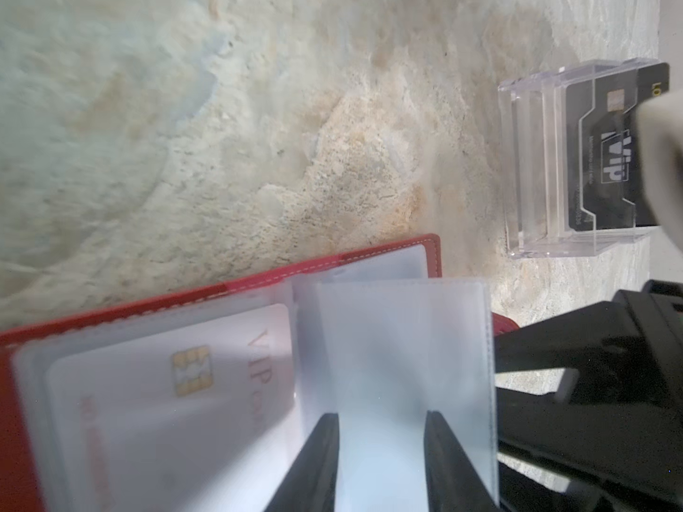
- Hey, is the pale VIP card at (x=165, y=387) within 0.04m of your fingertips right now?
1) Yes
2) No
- 2)
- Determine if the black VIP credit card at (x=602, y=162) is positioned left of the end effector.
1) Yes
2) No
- 2)
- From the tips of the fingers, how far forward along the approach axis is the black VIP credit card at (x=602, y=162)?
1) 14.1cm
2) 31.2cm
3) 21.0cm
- 1)
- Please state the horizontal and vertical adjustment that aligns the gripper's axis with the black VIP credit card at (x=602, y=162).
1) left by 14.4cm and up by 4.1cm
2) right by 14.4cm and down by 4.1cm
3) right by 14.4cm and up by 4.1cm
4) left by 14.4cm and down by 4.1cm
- 3)
